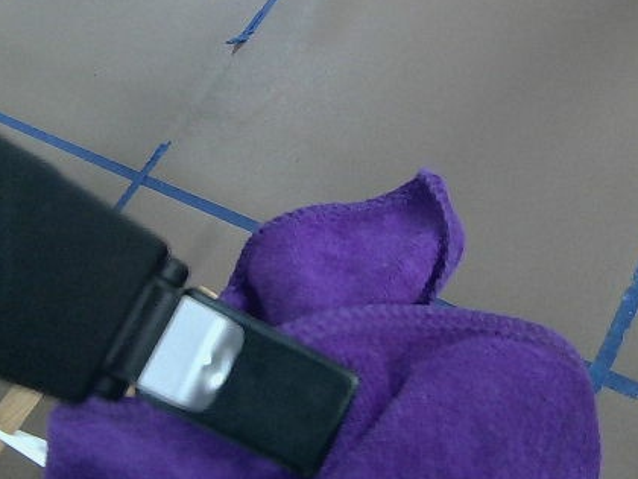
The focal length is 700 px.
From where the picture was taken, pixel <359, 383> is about 15 cm away.
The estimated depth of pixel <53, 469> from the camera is 15 cm.
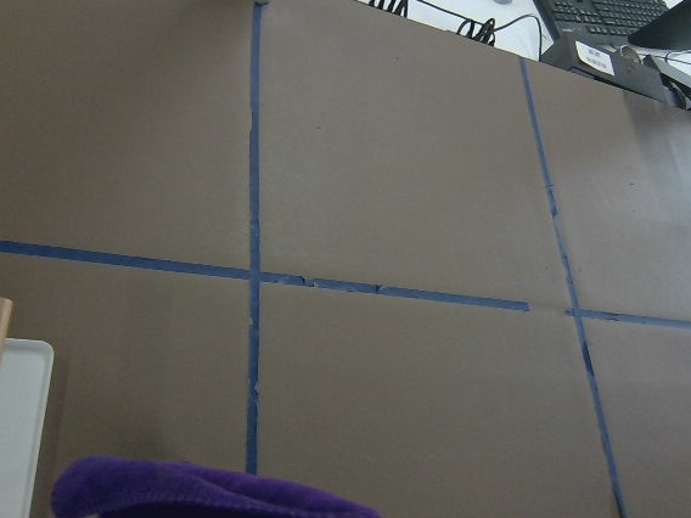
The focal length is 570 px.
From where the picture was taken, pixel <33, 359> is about 42 cm away.
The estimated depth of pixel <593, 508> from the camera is 58 cm.
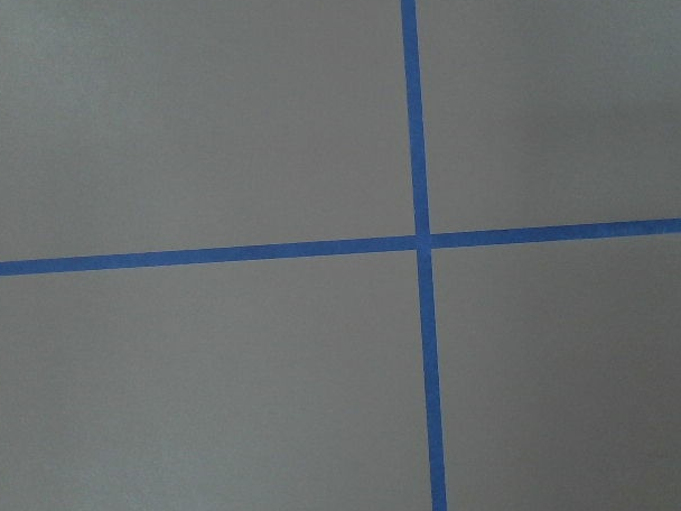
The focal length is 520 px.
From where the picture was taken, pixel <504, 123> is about 35 cm away.
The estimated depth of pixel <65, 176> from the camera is 37 cm.
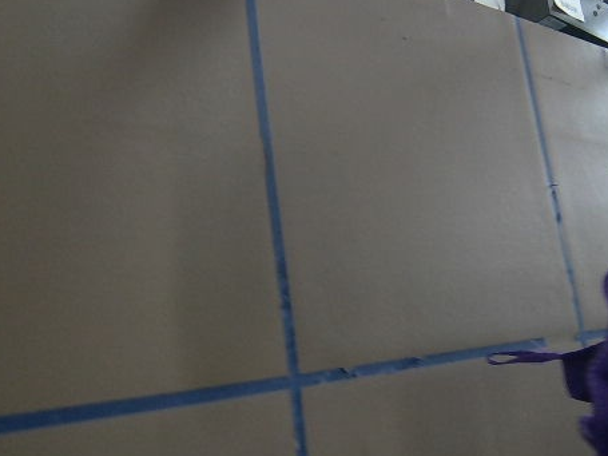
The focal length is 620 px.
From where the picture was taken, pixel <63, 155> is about 40 cm away.
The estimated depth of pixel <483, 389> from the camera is 57 cm.
